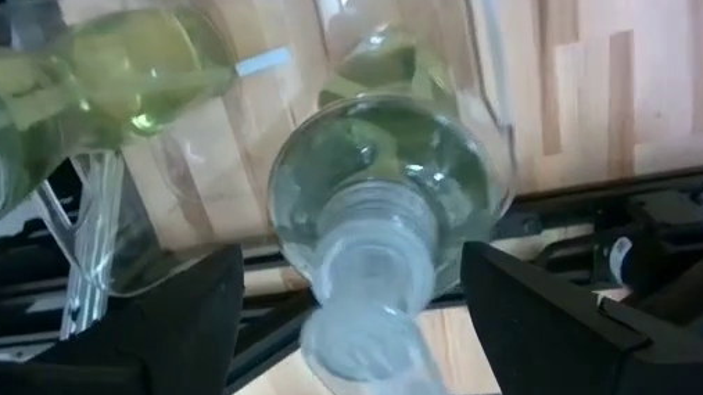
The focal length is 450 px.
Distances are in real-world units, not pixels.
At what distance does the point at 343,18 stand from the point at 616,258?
23.4 cm

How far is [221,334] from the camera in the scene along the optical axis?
0.284ft

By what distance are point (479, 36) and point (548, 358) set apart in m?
0.252

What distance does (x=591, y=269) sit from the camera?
32.5 cm

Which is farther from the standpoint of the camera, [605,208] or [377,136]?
[605,208]

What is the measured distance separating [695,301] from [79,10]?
0.396 meters

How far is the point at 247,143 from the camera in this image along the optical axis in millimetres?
337

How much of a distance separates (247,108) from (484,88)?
0.165m

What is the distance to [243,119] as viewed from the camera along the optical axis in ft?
1.079

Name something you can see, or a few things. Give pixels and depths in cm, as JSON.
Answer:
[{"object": "soap bottle", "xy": [380, 186], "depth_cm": 12.3}]

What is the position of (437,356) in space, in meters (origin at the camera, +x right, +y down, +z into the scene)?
(0.072, 0.135, 0.389)

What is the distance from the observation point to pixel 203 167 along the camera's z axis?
1.142ft

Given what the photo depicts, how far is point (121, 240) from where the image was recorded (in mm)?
329

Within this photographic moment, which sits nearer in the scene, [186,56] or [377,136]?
[377,136]

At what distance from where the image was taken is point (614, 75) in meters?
0.290

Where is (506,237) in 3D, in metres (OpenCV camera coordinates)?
(0.108, 0.028, 0.325)

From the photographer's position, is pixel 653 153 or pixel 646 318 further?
pixel 653 153

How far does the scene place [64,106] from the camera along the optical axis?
0.168 m
